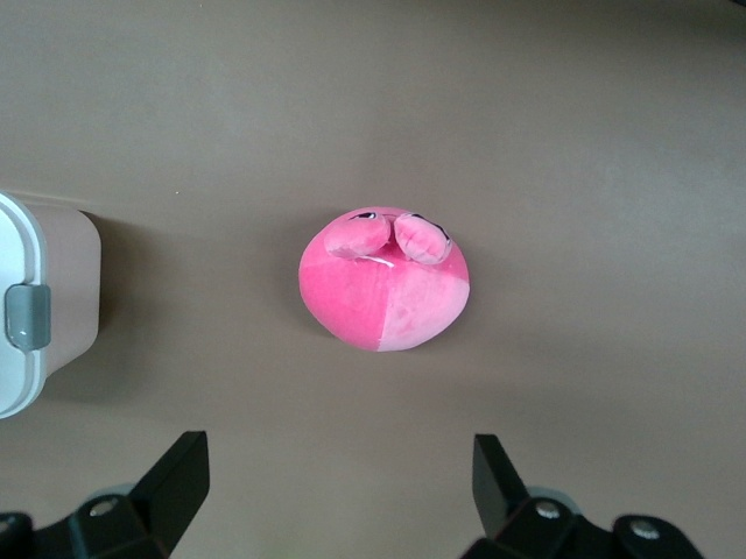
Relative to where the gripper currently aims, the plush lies 0.019 m right and 0.036 m up.
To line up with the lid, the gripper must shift left.
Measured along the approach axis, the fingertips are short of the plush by 0.265 m.
